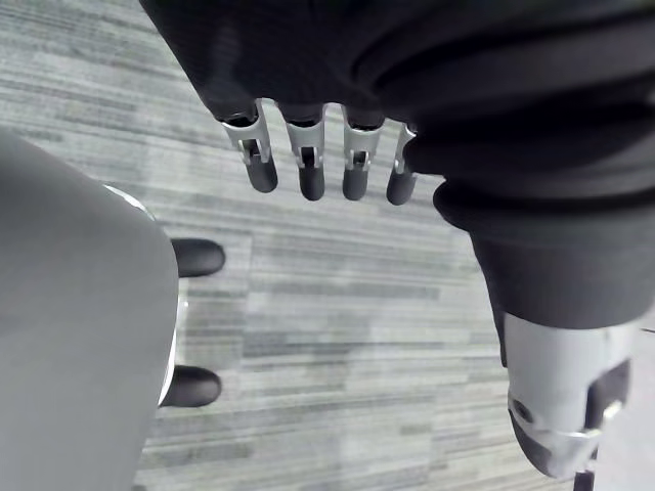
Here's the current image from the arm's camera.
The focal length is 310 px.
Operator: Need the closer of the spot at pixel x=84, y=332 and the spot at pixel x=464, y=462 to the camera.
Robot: the spot at pixel x=84, y=332
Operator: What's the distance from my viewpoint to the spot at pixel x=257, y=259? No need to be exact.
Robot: 61 centimetres
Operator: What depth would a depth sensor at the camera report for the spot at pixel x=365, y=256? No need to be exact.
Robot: 69 centimetres
